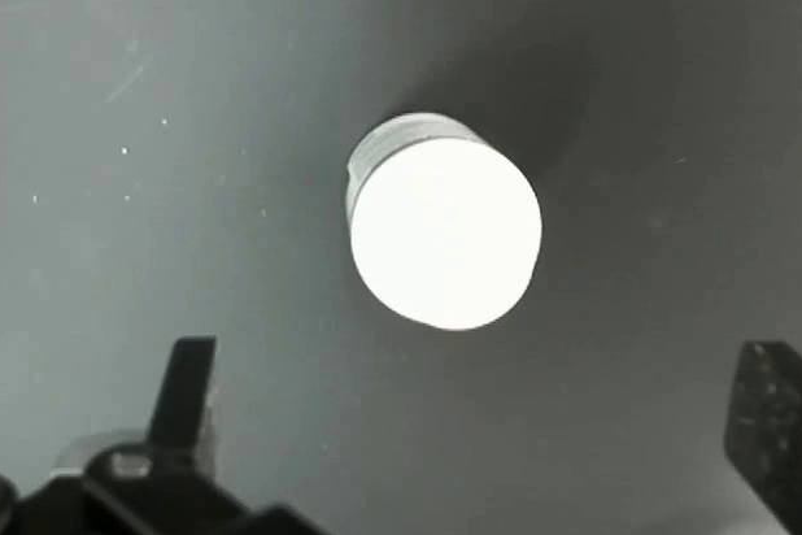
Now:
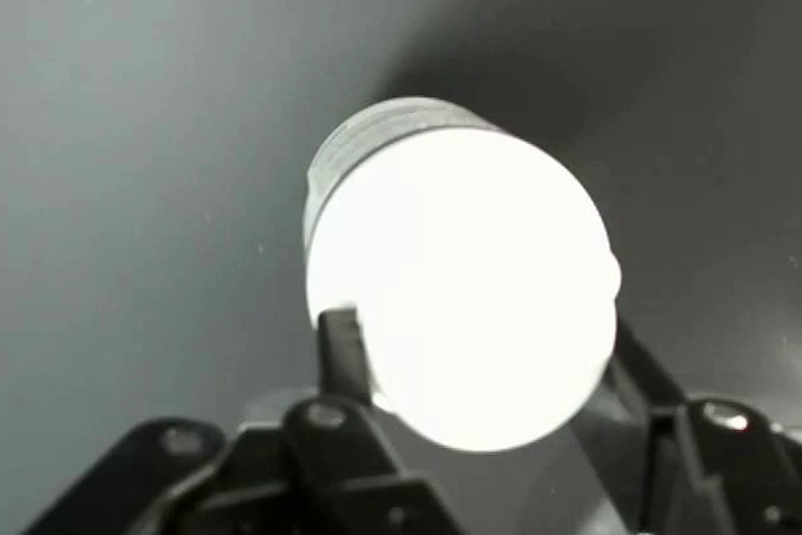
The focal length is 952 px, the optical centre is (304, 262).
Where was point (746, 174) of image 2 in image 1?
[704, 355]
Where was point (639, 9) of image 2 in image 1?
[604, 243]
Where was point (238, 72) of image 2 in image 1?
[300, 317]
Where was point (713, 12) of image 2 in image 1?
[660, 240]
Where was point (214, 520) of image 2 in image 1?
on the gripper
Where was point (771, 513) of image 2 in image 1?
on the gripper
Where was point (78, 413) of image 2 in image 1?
out of view
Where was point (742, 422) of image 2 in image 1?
on the gripper
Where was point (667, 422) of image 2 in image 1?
on the gripper
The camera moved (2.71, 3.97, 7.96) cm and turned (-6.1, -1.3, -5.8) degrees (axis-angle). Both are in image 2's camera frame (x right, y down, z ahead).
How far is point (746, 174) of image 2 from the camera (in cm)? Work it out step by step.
In image 1: (704, 355)
Lens distortion: small
Corrected for the turn = (704, 355) rotated by (6.1, 1.3, 5.8) degrees = (720, 295)
Disparity in y = 295 - 174 = 121 px
Pixels from centre = 295 - 262 = 33 px
Depth = (focal length * move down - pixels from centre * move ahead) / disparity = (952 * 3.97 - 33 * 7.96) / 121 = (3779.44 - 262.68) / 121 = 3516.76 / 121 = 29.1 cm
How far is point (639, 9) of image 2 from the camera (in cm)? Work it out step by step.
In image 1: (604, 243)
Lens distortion: small
Corrected for the turn = (604, 243) rotated by (6.1, 1.3, 5.8) degrees = (635, 173)
Disparity in y = 173 - 9 = 164 px
Pixels from centre = 173 - 262 = -89 px
Depth = (focal length * move down - pixels from centre * move ahead) / disparity = (952 * 3.97 - (-89) * 7.96) / 164 = (3779.44 - (-708.44)) / 164 = 4487.88 / 164 = 27.4 cm
